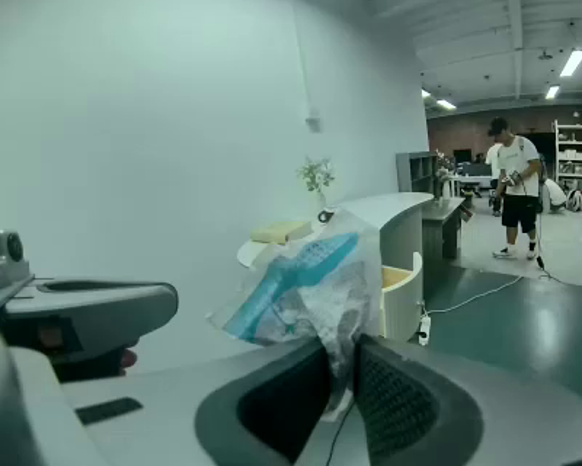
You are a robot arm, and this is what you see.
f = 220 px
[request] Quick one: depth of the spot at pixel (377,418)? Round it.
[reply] 8 centimeters
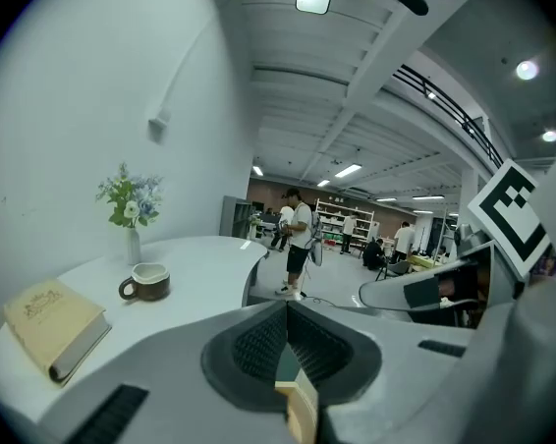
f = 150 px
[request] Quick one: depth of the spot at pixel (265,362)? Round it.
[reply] 7 centimeters
